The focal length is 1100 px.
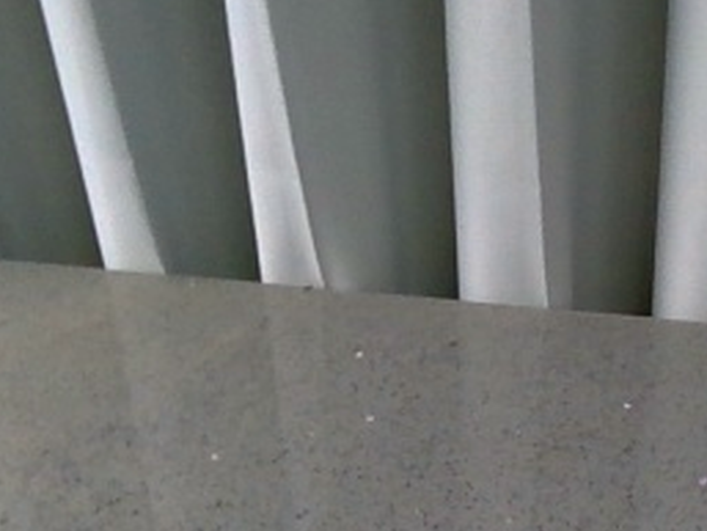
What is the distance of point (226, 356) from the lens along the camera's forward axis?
2.267ft

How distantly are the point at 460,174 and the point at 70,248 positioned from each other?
323 millimetres

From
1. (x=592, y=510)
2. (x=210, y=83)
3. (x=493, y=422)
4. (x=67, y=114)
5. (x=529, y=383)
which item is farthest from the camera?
(x=67, y=114)

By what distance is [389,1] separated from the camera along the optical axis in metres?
0.685

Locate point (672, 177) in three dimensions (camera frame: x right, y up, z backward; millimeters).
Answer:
(190, 54, -649)

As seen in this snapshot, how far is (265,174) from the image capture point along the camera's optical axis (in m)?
0.731

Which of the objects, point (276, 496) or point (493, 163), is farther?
point (493, 163)

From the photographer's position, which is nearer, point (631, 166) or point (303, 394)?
point (303, 394)

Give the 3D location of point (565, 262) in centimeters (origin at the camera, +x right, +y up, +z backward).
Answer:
(13.6, 0.2, -70.4)

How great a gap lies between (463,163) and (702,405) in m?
0.211

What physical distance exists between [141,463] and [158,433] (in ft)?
0.102

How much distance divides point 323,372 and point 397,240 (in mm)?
138

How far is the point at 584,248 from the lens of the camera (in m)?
0.705

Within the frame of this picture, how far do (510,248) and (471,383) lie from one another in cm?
11.1

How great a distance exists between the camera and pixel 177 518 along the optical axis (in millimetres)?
535

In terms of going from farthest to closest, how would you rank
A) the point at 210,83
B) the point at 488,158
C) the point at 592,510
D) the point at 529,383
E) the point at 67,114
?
the point at 67,114 → the point at 210,83 → the point at 488,158 → the point at 529,383 → the point at 592,510

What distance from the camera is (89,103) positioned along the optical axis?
75.0cm

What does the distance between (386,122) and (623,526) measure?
1.064 feet

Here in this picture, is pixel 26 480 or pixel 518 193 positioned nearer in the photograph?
pixel 26 480

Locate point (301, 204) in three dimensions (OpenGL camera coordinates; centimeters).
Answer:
(-3.1, 3.7, -73.0)

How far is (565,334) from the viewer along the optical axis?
68.7 centimetres

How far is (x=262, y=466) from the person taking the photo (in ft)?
1.879

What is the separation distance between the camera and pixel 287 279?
2.544 ft
